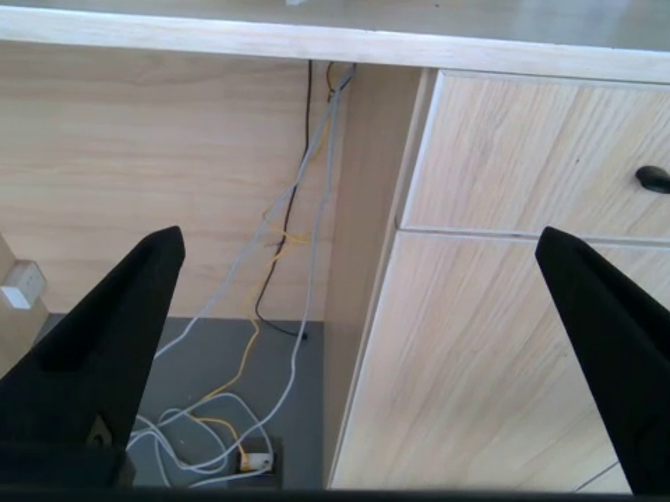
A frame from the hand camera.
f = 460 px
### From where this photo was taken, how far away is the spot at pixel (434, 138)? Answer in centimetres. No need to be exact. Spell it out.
Twenty-three centimetres

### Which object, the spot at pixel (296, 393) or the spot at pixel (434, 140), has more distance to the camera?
The spot at pixel (296, 393)

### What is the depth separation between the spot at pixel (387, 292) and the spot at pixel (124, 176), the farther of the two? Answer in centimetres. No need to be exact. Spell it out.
Sixty-four centimetres

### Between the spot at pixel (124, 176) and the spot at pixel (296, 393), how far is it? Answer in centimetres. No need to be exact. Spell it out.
Sixty-five centimetres

